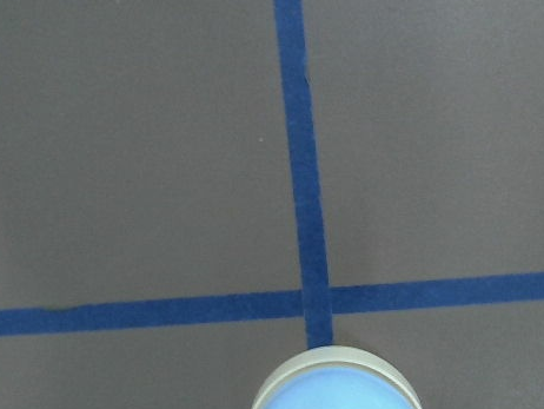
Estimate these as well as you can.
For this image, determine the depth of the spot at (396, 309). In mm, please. approximately 193 millimeters
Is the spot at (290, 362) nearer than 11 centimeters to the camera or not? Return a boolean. false
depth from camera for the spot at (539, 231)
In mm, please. approximately 188 millimeters
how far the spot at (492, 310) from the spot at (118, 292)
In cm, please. approximately 13.6 centimeters
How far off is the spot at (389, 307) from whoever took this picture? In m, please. approximately 0.194 meters
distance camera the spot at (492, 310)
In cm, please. approximately 19.0 centimeters
